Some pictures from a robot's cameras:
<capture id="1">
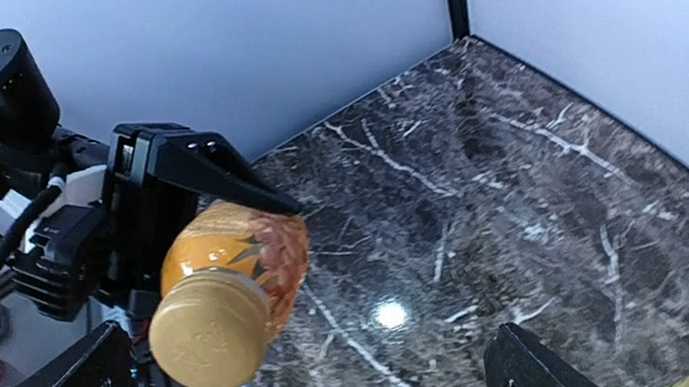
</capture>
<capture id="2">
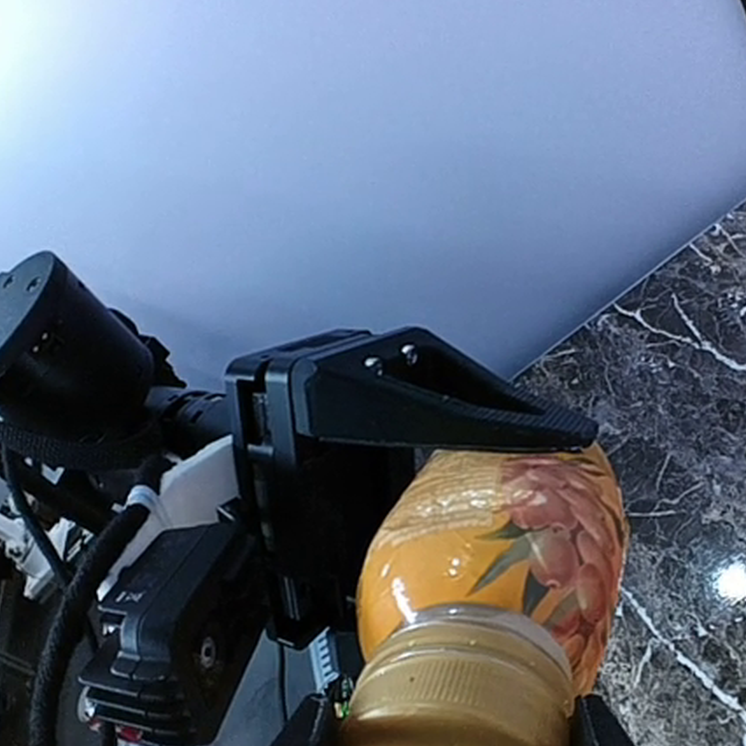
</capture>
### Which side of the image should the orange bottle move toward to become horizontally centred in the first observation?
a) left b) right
b

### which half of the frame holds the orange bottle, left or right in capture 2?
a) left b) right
b

